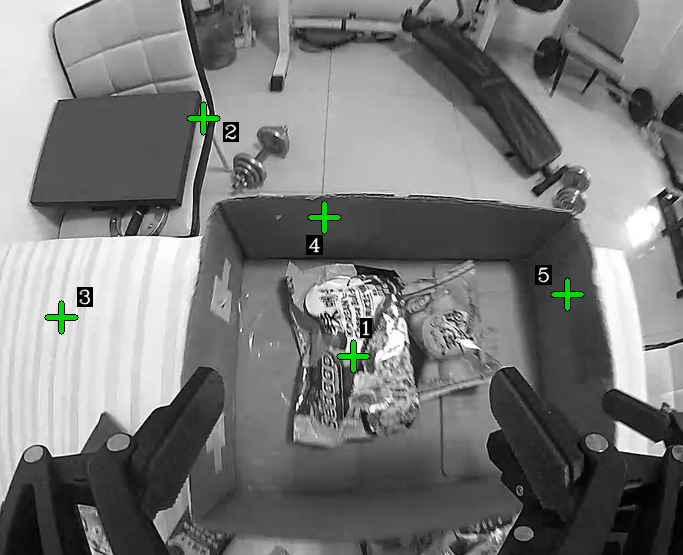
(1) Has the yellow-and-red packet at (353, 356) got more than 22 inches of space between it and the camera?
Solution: no
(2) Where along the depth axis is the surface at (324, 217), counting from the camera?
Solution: ~11.8 inches
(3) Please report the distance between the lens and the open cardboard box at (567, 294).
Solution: ~11.6 inches
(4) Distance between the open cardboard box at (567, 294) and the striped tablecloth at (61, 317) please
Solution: ~24.0 inches
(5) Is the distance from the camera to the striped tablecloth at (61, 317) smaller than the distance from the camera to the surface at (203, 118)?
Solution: yes
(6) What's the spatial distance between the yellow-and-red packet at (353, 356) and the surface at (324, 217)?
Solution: ~5.0 inches
